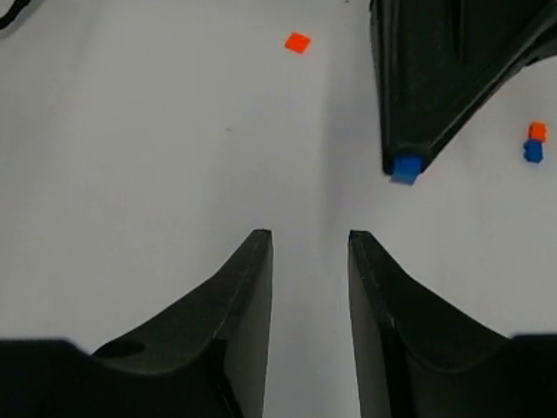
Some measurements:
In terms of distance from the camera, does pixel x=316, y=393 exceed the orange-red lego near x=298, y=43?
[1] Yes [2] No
[2]
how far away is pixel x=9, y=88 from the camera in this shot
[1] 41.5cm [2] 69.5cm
[1]
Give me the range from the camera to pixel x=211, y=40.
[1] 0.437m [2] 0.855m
[1]
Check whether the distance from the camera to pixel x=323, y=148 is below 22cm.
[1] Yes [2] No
[2]
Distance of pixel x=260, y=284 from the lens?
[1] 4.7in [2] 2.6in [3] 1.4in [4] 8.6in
[1]
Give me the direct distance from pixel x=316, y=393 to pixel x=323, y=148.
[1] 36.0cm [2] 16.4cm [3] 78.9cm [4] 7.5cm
[2]
